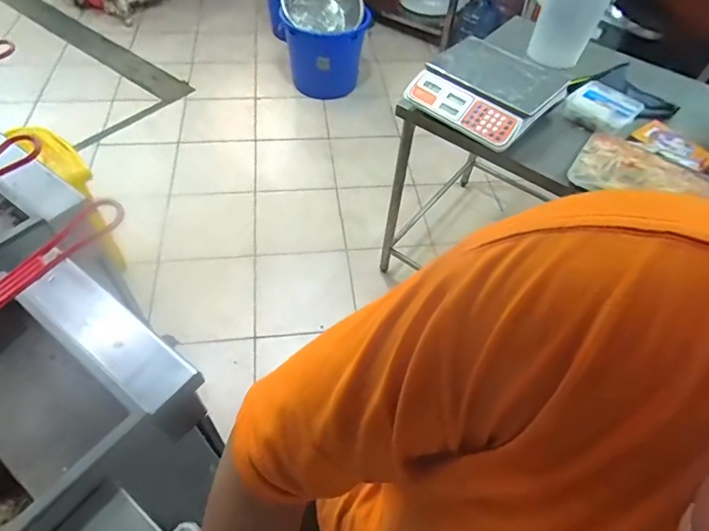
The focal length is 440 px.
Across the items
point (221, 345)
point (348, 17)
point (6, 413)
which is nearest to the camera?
point (6, 413)

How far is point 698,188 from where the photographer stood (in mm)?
1093

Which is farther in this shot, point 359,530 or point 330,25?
point 330,25

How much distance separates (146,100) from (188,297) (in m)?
1.43

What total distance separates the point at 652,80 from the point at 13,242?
5.789 ft

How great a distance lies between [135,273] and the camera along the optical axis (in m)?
1.91

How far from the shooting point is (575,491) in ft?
0.60

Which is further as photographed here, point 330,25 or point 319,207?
point 330,25

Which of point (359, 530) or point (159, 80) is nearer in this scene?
point (359, 530)

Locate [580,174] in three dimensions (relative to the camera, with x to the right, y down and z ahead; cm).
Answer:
(57.3, -23.1, 112.0)

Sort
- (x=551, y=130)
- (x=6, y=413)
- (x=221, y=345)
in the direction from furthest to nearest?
1. (x=221, y=345)
2. (x=551, y=130)
3. (x=6, y=413)

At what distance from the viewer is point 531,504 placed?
0.20 m

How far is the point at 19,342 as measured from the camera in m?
0.77

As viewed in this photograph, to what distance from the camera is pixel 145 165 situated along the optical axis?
2215 millimetres

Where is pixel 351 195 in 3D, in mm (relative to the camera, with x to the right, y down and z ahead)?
(-14, -348, 2198)

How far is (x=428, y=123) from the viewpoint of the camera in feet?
4.00

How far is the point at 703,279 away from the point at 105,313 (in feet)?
2.60

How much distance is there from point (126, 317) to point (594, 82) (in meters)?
1.36

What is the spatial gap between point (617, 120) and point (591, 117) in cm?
6.8

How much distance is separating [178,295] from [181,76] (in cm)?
153.5

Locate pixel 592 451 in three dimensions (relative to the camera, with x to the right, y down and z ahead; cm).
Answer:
(9.3, 7.3, 17.3)

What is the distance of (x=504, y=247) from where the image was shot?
0.629ft

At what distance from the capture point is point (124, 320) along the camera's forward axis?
2.399 feet
